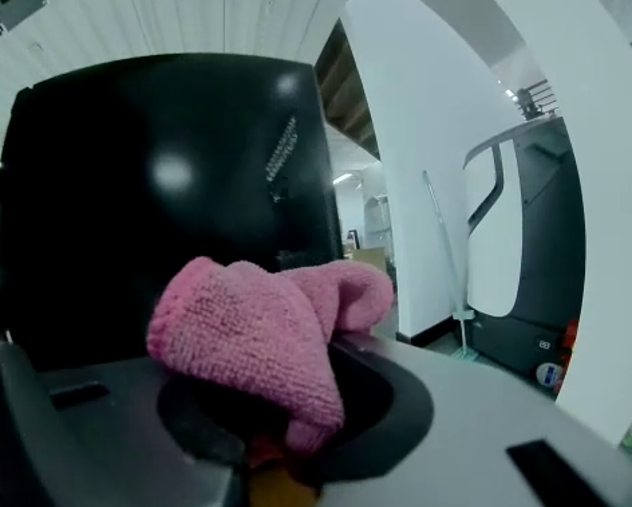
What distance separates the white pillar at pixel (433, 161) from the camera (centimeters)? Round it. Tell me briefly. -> Maybe 112 centimetres.
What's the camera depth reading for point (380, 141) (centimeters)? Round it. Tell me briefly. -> About 107 centimetres.
